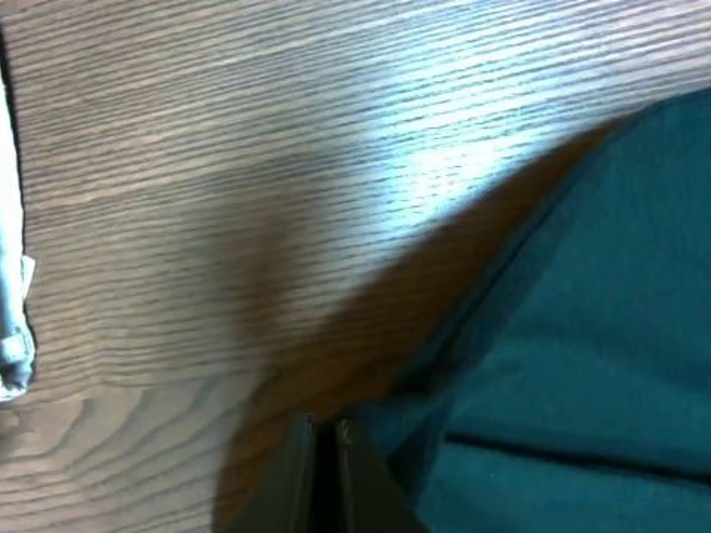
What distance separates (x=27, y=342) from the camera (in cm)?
21.2

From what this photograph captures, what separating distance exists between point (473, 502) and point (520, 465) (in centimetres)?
2.7

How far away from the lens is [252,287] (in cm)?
21.2

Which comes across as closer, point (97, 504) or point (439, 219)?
point (439, 219)

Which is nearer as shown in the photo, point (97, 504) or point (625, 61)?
point (625, 61)

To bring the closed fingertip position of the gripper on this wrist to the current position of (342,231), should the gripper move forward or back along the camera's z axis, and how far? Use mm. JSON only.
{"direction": "forward", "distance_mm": 113}

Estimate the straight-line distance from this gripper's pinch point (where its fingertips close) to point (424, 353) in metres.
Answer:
0.123

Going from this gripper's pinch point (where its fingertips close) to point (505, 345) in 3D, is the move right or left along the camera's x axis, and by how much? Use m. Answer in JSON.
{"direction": "right", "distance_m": 0.071}

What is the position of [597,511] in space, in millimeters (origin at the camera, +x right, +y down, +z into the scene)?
(109, 110, 220)

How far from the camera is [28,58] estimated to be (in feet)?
0.649

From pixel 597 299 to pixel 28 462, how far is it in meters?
0.277

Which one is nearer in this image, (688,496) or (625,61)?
(625,61)

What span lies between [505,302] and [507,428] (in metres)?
0.057

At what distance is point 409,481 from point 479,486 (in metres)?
0.031

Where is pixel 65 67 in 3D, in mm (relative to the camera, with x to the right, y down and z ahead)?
(-124, -86, 198)

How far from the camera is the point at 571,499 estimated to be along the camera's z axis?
22.0 cm

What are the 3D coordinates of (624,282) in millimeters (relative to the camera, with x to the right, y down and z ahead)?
(113, 7, 209)

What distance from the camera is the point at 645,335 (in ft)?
0.691

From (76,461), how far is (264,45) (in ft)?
0.700

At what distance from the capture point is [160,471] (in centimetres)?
22.6

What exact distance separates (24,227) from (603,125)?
10.01 inches

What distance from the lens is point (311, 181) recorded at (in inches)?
8.07

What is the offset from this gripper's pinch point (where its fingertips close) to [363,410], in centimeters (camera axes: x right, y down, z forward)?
(1.0, 3.0, 11.8)

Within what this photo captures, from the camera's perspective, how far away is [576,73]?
0.650ft

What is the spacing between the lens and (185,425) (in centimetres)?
22.2
